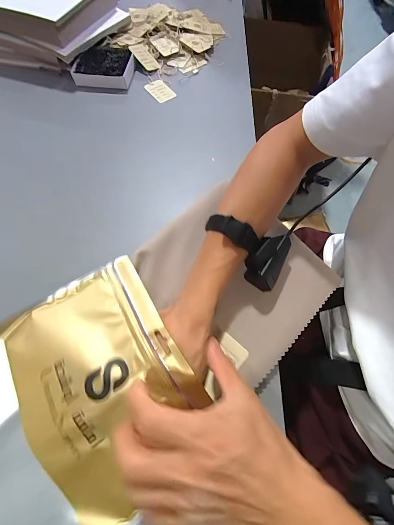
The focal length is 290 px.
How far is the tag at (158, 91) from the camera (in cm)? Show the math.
Edges: (150, 82), (169, 100)
True size ≈ 5.4 cm
Size in pixels = √((169 − 150)² + (100 − 82)²) = 26 px
Distance from the camera = focal length × true size / size in pixels = 290 × 5.4 / 26 = 60.2 cm
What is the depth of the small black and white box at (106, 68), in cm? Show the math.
Edges: (70, 69), (134, 69)
True size ≈ 12.9 cm
Size in pixels = 134 − 70 = 64 px
Distance from the camera = focal length × true size / size in pixels = 290 × 12.9 / 64 = 58.5 cm
